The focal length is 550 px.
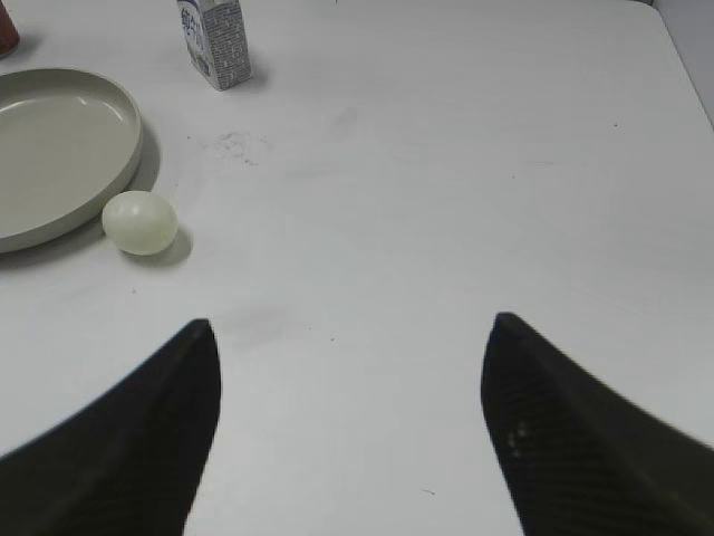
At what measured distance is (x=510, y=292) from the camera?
15.06 inches

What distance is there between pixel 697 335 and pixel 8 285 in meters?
0.479

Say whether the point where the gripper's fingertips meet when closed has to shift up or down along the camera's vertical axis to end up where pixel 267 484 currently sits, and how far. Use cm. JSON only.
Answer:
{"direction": "down", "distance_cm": 11.0}

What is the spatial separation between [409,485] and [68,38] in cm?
56.1

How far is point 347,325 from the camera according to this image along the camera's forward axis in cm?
37.3

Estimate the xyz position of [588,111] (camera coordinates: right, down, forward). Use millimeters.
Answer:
(205, -122, 494)

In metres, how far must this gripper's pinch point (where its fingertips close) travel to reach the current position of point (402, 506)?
0.220

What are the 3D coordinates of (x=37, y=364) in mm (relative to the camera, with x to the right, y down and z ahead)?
(-214, 78, 368)

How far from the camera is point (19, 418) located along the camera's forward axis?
1.139 ft

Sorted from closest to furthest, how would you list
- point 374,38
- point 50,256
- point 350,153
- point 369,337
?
point 369,337
point 50,256
point 350,153
point 374,38

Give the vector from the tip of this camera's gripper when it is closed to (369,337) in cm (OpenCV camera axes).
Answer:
(0.8, 3.5, 24.6)

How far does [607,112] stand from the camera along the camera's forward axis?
0.492m

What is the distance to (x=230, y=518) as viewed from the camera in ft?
1.005

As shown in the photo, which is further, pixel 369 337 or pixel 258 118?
pixel 258 118

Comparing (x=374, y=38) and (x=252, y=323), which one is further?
(x=374, y=38)

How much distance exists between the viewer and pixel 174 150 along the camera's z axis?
0.480 m

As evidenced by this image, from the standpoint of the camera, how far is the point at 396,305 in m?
0.380

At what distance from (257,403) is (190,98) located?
0.312 metres

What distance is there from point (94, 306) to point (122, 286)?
2.3 cm

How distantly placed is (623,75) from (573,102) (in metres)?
0.067

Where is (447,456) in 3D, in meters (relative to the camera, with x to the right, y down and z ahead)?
(0.052, 0.121, 0.321)

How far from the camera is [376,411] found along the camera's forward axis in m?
0.338

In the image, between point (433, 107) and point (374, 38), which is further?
point (374, 38)

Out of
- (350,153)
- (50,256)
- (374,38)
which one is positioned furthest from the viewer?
(374,38)

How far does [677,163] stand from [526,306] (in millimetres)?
197

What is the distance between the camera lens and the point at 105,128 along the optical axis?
48.6cm

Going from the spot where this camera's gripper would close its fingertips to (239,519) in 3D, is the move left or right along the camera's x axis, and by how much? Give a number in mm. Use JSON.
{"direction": "left", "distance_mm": 65}
